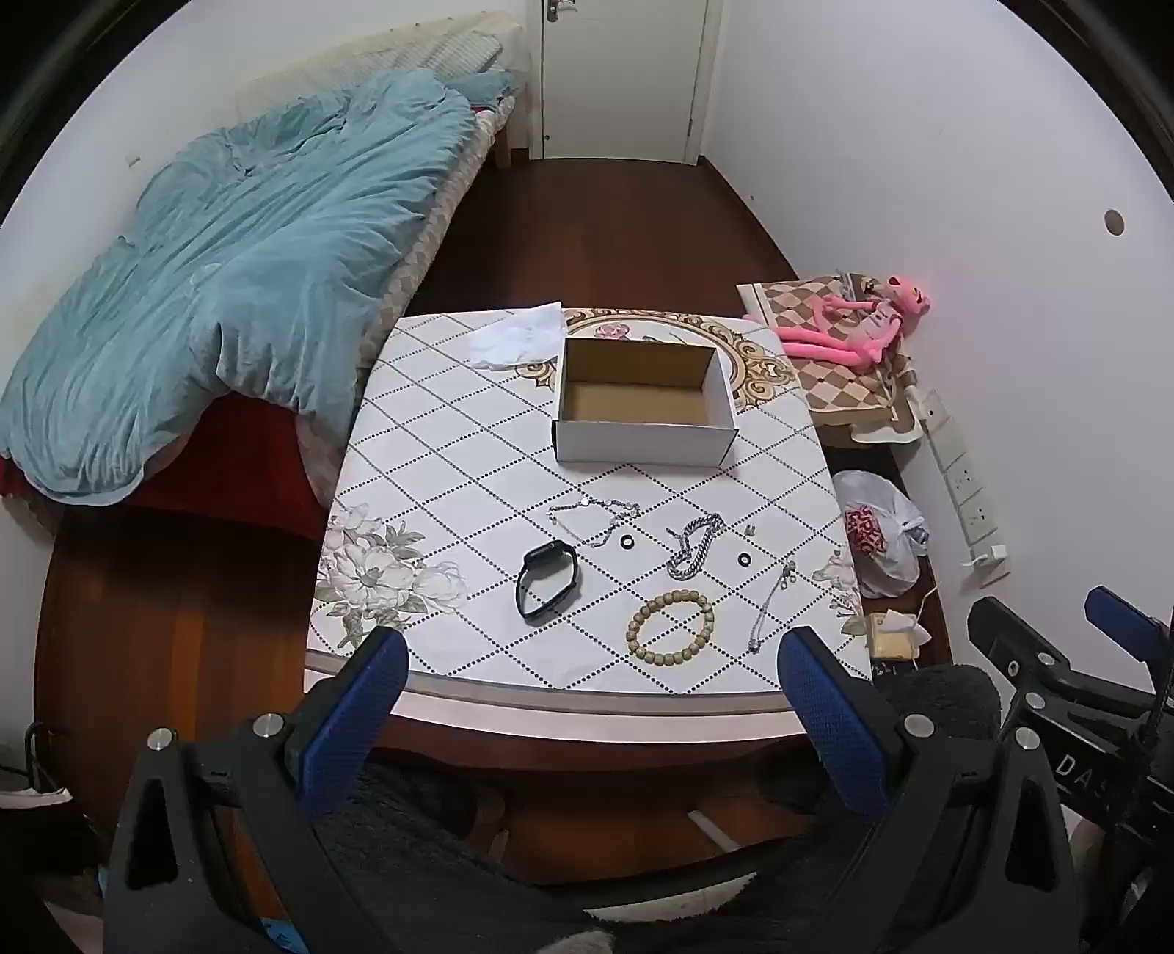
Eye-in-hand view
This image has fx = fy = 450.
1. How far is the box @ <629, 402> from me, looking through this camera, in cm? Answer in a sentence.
From the viewpoint of this photo, the box @ <629, 402> is 51.9 cm away.
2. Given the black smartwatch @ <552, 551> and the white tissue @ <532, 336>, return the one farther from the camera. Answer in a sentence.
Comparing how far the black smartwatch @ <552, 551> and the white tissue @ <532, 336> are from the camera, the farther is the white tissue.
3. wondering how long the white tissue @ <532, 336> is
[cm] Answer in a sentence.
Based on the photo, the length of the white tissue @ <532, 336> is estimated at 13.2 cm.
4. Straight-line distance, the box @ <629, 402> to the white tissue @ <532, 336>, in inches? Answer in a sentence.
The actual distance between the box @ <629, 402> and the white tissue @ <532, 336> is close to 6.4 in.
